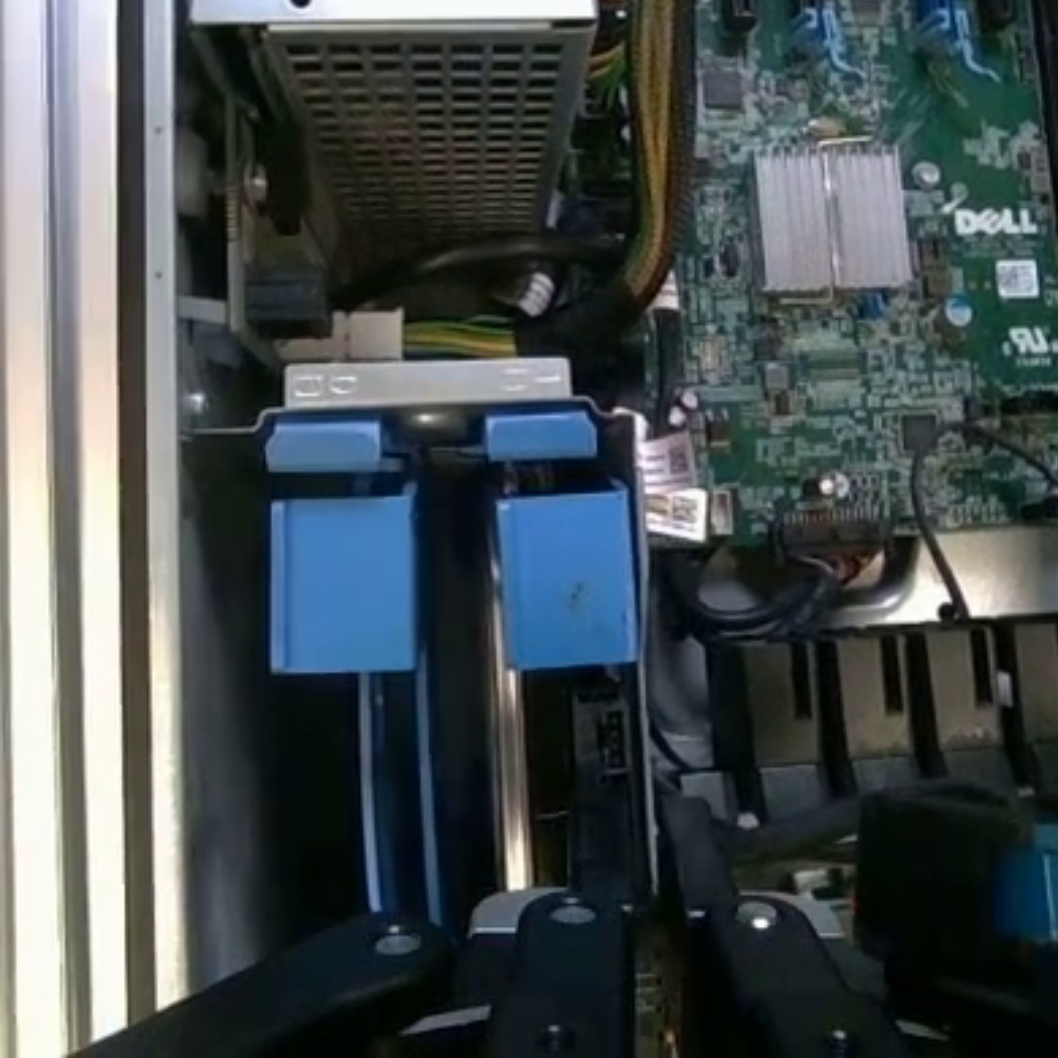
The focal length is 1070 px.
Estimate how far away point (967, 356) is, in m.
0.31
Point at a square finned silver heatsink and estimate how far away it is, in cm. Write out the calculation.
Pixel: (834, 210)
Opposite edges: (825, 144), (839, 292)
Span in pixels = √((839 − 825)² + (292 − 144)²) = 149 px
Physical span ≈ 4.4 cm
Depth = focal length × physical span ÷ span in pixels = 1070 × 4.4 ÷ 149 = 31.6 cm
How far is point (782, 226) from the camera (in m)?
0.30
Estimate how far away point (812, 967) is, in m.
0.10
